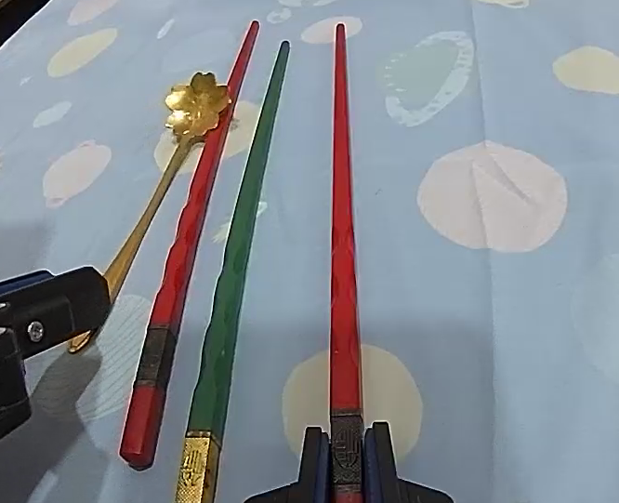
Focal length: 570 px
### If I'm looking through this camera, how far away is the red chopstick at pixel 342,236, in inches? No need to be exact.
7

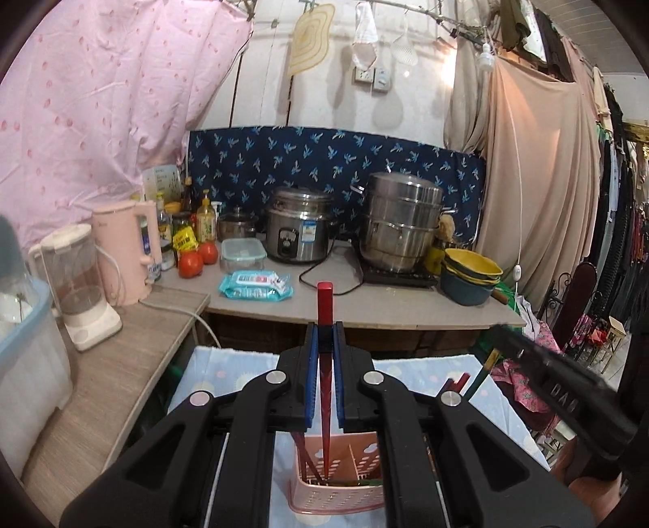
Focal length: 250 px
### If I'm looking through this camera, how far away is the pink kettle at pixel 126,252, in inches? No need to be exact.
18

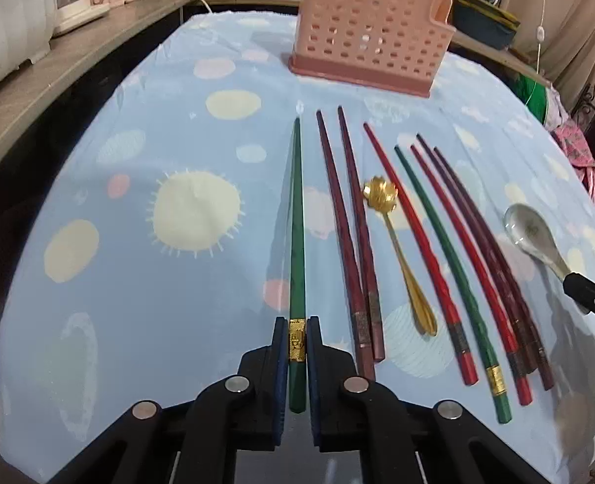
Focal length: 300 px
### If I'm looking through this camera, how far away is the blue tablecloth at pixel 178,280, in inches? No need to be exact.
6

